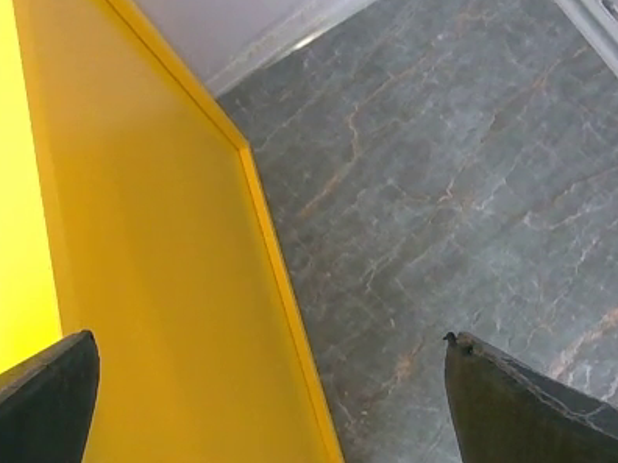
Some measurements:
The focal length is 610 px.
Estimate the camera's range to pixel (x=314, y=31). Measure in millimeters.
Around 631 mm.

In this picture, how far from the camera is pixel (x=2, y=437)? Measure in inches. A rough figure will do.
It's 4 in away.

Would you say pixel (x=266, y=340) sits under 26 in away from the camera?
yes

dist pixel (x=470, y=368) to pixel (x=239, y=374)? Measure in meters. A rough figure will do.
0.24 m

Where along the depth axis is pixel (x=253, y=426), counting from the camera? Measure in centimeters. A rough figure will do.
Its depth is about 34 cm.

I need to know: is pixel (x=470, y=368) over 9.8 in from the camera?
no

